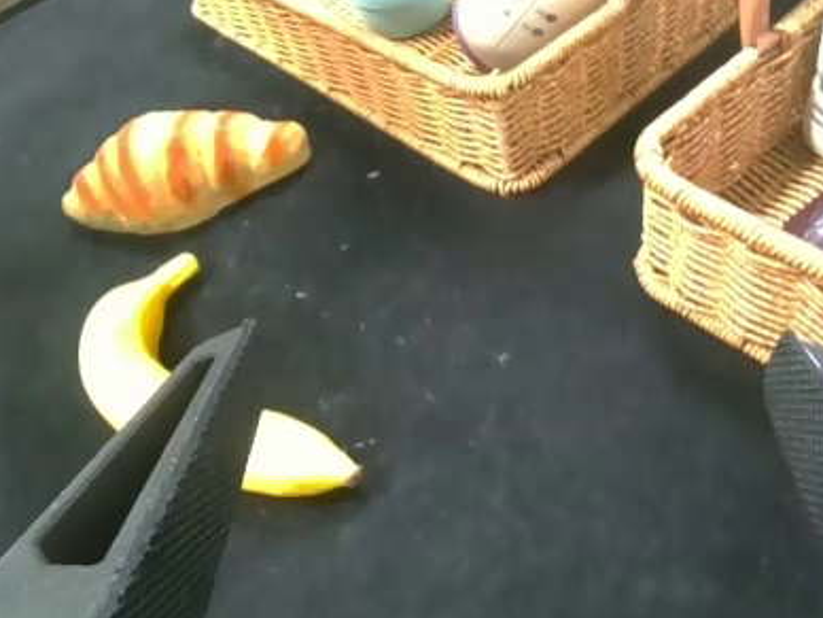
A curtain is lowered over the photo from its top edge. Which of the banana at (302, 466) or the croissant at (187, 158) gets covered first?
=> The croissant.
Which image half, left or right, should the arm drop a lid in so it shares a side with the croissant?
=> Left.
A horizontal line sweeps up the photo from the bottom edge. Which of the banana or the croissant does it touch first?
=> The banana.
